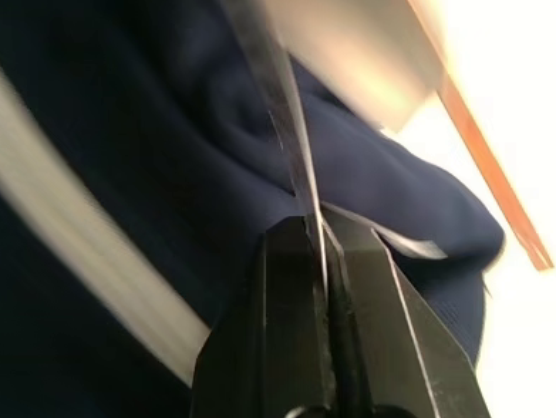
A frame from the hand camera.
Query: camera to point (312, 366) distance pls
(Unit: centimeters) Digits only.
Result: 6.0
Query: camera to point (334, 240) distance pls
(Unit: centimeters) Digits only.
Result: 7.7
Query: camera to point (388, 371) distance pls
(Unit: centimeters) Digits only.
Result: 6.1
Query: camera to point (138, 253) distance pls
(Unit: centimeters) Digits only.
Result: 10.5
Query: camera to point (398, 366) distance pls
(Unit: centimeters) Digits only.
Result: 6.1
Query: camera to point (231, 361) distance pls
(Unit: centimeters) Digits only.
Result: 6.3
